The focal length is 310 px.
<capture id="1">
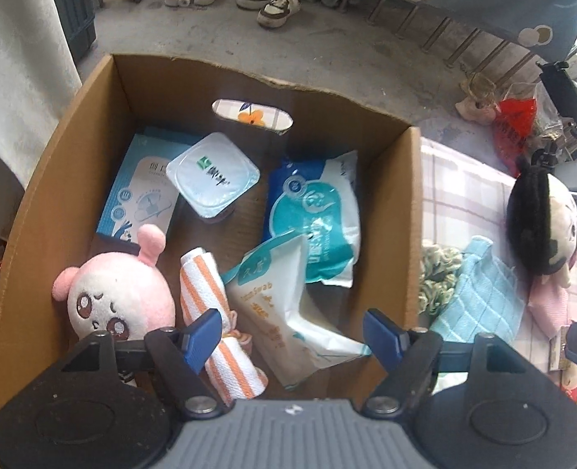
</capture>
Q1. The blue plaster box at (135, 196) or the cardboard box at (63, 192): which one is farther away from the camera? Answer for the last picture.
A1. The blue plaster box

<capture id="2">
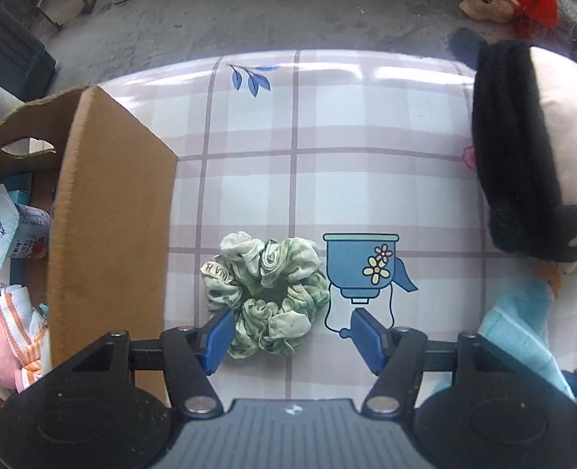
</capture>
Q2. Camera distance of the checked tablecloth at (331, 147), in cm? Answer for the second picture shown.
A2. 22.8 centimeters

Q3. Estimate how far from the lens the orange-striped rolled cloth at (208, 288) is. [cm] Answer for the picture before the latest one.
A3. 23.7 centimeters

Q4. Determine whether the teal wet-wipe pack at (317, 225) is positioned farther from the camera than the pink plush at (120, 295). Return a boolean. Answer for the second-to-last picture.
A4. True

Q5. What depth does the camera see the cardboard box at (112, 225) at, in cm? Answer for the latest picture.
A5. 16.5 centimeters

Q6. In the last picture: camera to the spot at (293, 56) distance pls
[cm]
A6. 24.8 centimeters

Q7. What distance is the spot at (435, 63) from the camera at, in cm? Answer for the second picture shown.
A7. 23.6 centimeters

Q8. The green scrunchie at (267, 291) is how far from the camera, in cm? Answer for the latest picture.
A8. 20.5 centimeters

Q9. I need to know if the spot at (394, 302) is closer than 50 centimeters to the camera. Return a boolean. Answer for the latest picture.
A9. True

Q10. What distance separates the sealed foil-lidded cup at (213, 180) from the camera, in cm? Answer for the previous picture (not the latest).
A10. 25.5 centimeters

